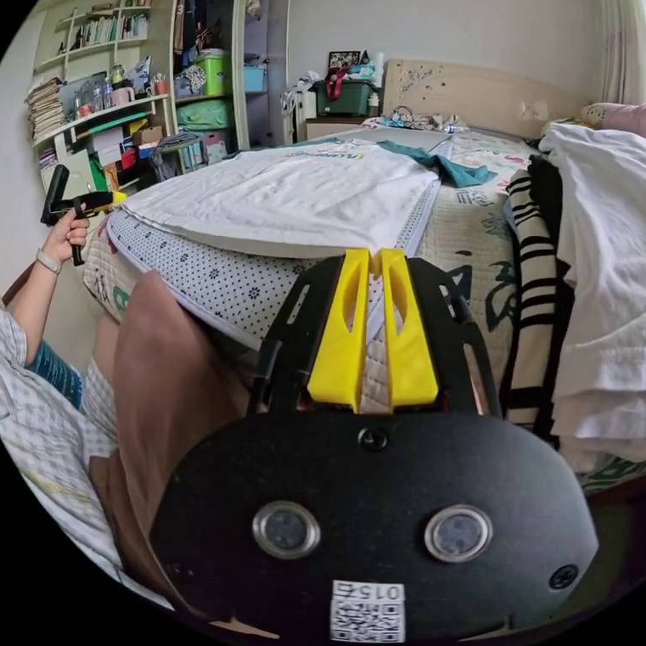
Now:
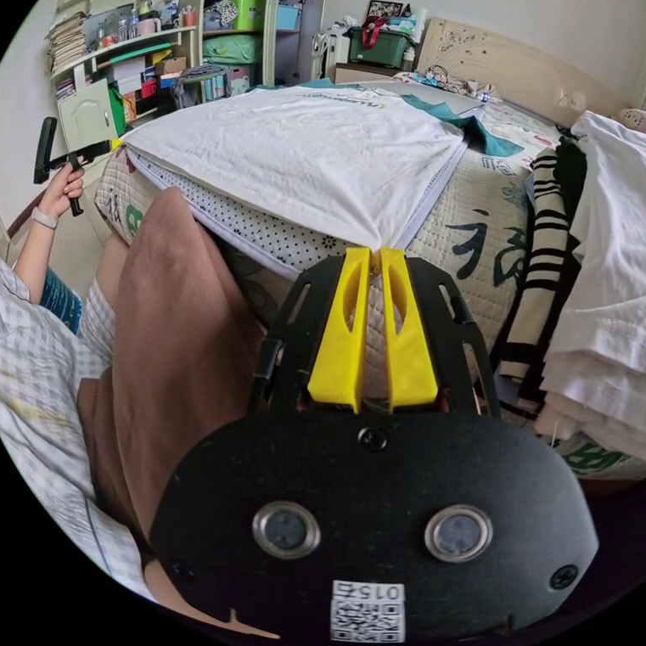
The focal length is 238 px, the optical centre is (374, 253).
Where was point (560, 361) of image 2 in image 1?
[568, 404]
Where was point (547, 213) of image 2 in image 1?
[530, 240]
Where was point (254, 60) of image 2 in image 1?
[227, 125]
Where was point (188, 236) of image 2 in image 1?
[172, 323]
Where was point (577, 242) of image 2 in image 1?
[567, 266]
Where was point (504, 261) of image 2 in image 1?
[495, 302]
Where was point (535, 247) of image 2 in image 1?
[524, 280]
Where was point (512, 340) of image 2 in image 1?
[516, 386]
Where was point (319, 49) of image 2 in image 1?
[288, 107]
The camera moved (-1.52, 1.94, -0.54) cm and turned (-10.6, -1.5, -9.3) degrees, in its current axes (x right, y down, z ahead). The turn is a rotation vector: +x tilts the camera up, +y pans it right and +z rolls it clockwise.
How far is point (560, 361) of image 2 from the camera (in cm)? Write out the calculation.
Match in image 1: (568, 404)
Lens distortion: too large to triangulate
Estimated depth ≈ 11.9 cm
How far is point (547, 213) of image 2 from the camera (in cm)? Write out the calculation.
Match in image 1: (530, 240)
Lens distortion: too large to triangulate
Estimated depth ≈ 25.2 cm
